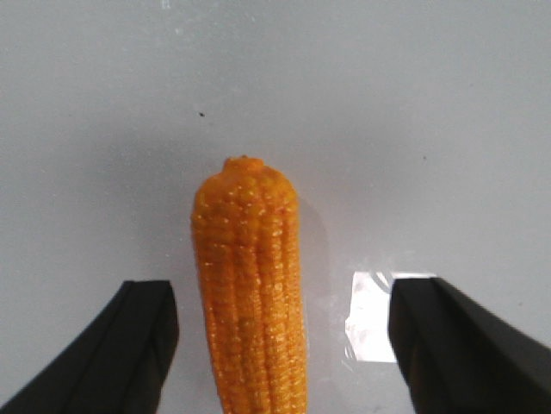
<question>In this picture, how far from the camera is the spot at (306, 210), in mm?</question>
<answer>205</answer>
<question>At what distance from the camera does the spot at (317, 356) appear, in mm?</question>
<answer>211</answer>
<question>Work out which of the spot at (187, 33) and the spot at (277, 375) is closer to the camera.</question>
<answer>spot at (277, 375)</answer>
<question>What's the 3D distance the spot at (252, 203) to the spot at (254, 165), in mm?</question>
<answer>16</answer>
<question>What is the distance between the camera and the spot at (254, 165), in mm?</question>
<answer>168</answer>
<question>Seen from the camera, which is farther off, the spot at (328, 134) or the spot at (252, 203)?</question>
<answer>spot at (328, 134)</answer>
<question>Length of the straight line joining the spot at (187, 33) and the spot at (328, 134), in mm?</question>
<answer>83</answer>
